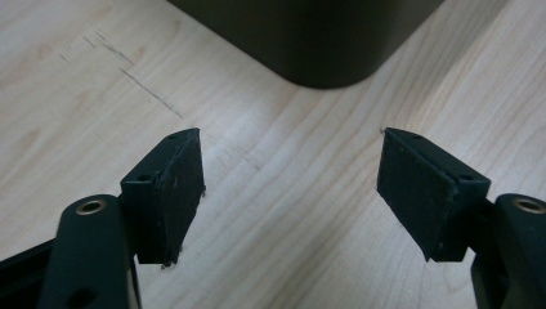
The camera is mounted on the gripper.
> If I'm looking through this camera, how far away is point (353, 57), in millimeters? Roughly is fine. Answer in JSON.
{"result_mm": 146}
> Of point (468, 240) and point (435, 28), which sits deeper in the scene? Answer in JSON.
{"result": "point (435, 28)"}
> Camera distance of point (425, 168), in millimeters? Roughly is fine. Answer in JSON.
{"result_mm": 80}
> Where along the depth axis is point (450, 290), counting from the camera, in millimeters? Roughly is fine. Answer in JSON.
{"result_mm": 121}
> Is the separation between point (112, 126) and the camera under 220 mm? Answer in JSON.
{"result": true}
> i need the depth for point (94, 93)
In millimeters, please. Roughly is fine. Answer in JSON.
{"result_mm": 181}
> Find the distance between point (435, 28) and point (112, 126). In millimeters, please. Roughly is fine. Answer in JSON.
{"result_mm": 215}
